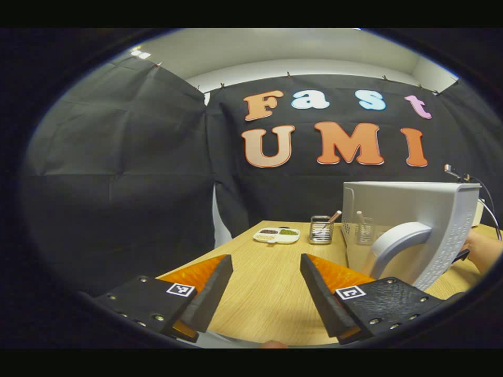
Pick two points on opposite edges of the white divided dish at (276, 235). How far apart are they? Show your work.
Real size ≈ 18.9 cm
Edges: (253, 235), (299, 235)
Apparent size = 299 - 253 = 46 px
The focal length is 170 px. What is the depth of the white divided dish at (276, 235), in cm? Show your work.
Depth = focal length * real size / apparent size = 170 * 18.9 / 46 = 69.8 cm
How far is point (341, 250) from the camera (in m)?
0.48
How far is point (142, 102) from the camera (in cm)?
64.3
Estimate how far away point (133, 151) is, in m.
0.64
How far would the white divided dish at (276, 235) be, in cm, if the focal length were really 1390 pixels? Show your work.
Depth = focal length * real size / apparent size = 1390 * 18.9 / 46 = 571.1 cm
